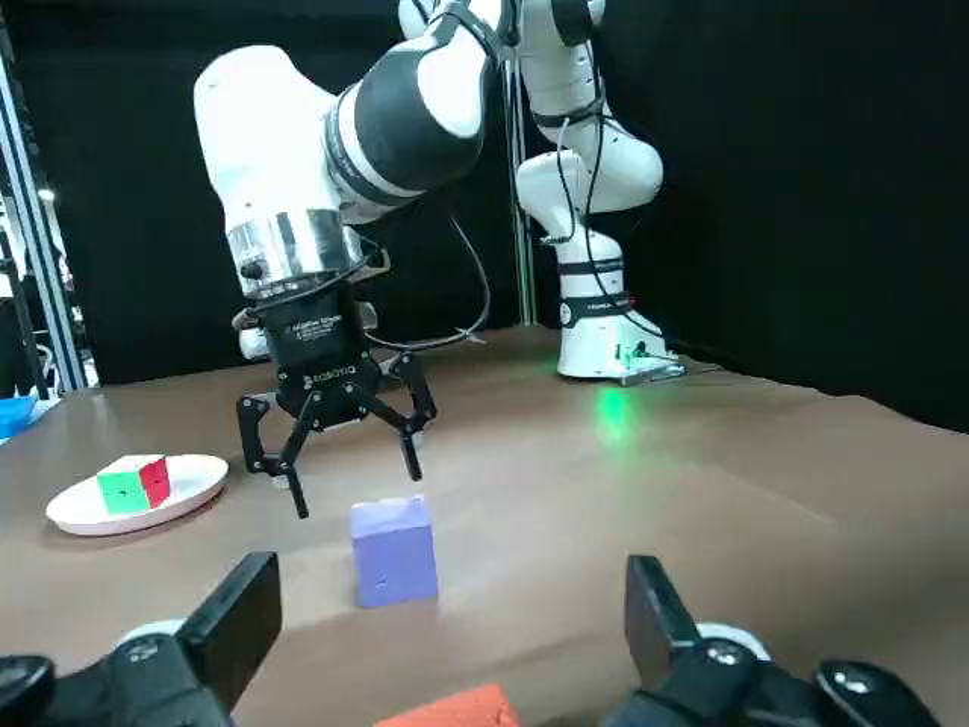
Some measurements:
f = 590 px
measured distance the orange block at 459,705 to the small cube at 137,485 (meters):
0.52
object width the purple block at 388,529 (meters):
0.06
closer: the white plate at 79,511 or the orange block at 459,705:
orange block
